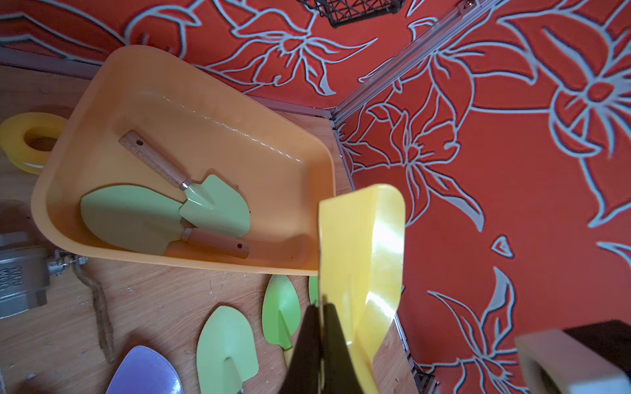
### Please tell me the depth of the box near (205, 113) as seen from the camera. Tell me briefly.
35.7 centimeters from the camera.

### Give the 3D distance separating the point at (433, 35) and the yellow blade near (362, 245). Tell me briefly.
Roughly 54.9 centimeters.

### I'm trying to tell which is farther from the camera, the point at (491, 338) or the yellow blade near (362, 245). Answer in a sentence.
I think the point at (491, 338).

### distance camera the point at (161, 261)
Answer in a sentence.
The depth is 22.0 centimeters.

